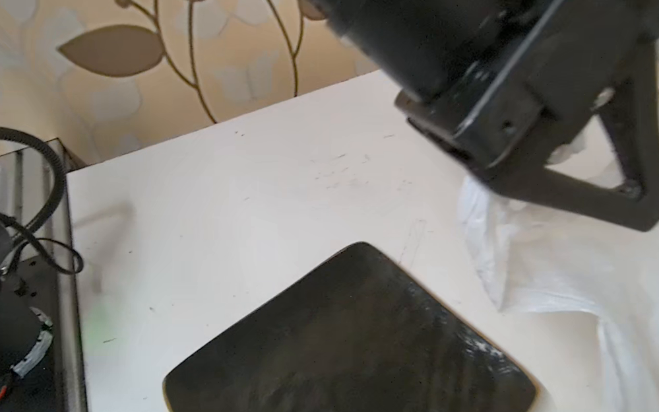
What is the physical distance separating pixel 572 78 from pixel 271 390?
0.282m

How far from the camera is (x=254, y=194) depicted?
509 millimetres

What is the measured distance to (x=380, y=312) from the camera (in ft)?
1.162

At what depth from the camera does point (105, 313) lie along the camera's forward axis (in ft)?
1.362

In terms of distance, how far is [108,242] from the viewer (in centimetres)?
48.2

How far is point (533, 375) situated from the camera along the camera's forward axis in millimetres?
312

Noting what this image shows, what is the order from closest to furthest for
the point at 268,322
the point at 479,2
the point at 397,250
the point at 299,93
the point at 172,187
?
the point at 479,2
the point at 268,322
the point at 397,250
the point at 172,187
the point at 299,93

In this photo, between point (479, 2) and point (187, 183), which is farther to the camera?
point (187, 183)

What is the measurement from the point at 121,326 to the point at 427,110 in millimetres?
357

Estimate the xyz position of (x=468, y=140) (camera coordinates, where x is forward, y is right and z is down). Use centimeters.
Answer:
(11.1, 3.5, -1.5)

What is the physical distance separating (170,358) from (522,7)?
351 millimetres

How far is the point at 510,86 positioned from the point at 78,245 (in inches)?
19.07

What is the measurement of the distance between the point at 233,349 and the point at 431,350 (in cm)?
15.4

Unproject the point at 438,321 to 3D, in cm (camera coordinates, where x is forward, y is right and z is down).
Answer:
(34.0, 8.8, 8.7)

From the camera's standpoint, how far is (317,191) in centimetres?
50.0

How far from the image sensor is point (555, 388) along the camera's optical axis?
30.3 centimetres

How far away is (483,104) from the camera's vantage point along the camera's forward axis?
108mm

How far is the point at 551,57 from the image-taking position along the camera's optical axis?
10.7 centimetres

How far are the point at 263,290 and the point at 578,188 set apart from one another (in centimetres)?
30.7

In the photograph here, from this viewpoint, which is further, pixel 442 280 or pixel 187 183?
pixel 187 183

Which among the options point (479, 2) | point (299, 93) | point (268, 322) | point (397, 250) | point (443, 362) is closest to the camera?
point (479, 2)

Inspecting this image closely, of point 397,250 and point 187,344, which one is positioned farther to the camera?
point 397,250

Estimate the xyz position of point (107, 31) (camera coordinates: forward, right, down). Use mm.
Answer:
(587, -259, -188)
